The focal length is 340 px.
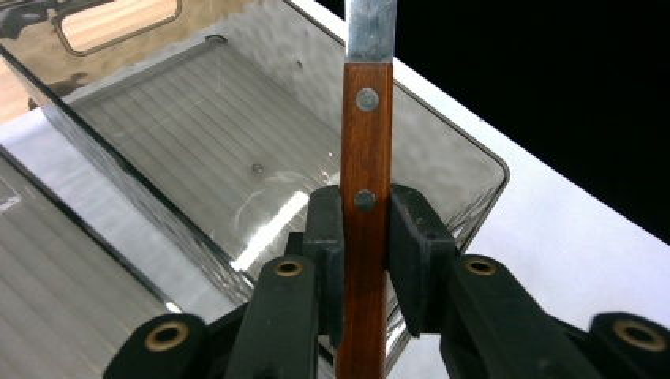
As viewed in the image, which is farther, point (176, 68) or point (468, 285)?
point (176, 68)

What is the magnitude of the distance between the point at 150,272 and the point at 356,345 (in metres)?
0.16

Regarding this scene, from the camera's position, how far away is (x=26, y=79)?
6.67 inches

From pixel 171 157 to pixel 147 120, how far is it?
36mm

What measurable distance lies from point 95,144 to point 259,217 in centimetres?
10.4

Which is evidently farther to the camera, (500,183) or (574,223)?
(574,223)

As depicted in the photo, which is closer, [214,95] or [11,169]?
[11,169]

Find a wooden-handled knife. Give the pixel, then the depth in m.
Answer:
(365,158), 0.088 m

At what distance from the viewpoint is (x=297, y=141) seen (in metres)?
0.27

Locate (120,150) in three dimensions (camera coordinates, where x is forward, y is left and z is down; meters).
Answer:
(0.233, 0.147, -0.027)

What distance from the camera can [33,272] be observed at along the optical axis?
0.19 meters

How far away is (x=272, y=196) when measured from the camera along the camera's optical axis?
243 millimetres

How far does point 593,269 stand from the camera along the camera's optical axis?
27.8 centimetres

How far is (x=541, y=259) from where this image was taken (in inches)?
10.66

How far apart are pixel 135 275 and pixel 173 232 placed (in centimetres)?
3.4

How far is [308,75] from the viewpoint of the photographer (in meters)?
0.27

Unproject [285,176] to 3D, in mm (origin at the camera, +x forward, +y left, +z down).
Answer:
(253, 37, -10)

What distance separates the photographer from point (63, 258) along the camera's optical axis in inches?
7.67
